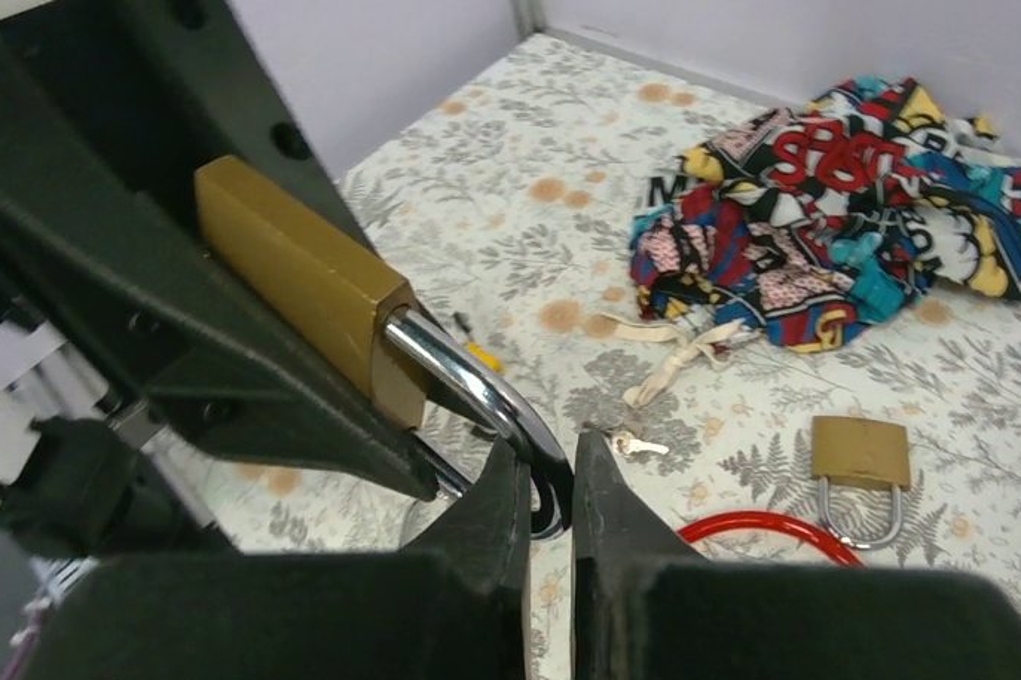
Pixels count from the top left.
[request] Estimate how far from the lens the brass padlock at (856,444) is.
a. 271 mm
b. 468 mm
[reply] b. 468 mm
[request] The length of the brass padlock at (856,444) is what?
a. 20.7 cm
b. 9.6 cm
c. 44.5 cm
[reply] b. 9.6 cm
